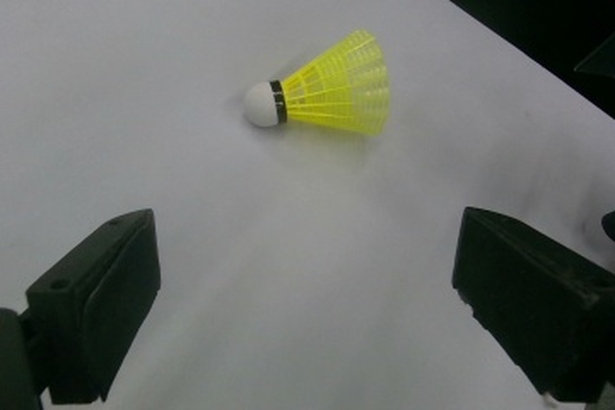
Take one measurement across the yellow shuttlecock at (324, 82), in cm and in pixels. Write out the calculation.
Real span ≈ 7.3 cm
Edge pixels: (262, 82), (388, 82)
Apparent span = 388 - 262 = 126 px
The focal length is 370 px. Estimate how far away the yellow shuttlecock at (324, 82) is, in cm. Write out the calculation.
Depth = focal length × real span / apparent span = 370 × 7.3 / 126 = 21.4 cm
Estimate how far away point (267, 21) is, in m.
0.288
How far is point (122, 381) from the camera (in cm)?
15.5
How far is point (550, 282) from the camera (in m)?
0.067
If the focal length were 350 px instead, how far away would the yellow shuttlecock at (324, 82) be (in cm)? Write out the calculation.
Depth = focal length × real span / apparent span = 350 × 7.3 / 126 = 20.3 cm
